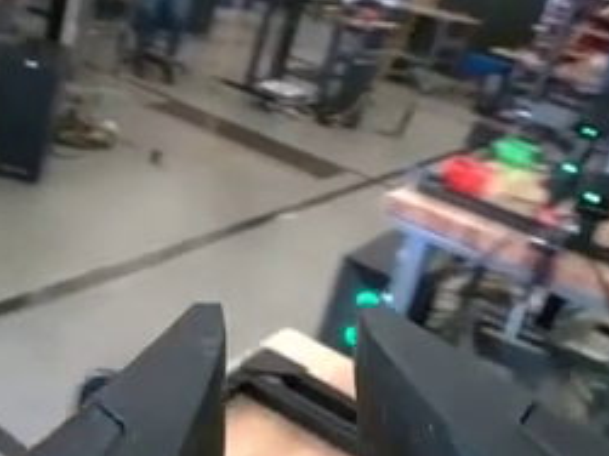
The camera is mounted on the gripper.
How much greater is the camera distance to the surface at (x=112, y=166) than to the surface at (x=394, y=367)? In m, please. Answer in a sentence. The distance from the camera to the surface at (x=112, y=166) exceeds that to the surface at (x=394, y=367) by 4.06 metres.
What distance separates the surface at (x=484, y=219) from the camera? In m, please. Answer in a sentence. The surface at (x=484, y=219) sits 1.83 metres from the camera.
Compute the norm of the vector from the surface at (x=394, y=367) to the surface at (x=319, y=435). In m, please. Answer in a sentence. The straight-line distance between the surface at (x=394, y=367) and the surface at (x=319, y=435) is 0.77 metres.
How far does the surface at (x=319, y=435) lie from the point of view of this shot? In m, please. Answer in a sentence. The surface at (x=319, y=435) appears at a camera distance of 0.83 metres.
